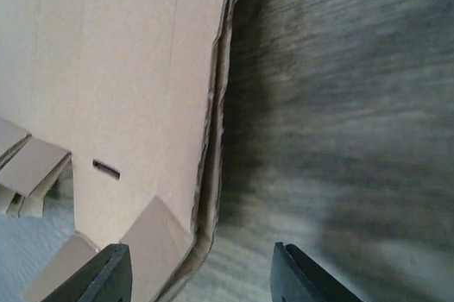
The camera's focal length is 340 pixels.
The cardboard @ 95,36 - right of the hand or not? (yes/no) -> No
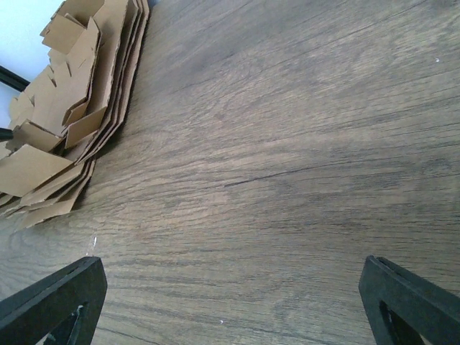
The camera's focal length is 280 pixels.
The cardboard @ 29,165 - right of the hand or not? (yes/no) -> No
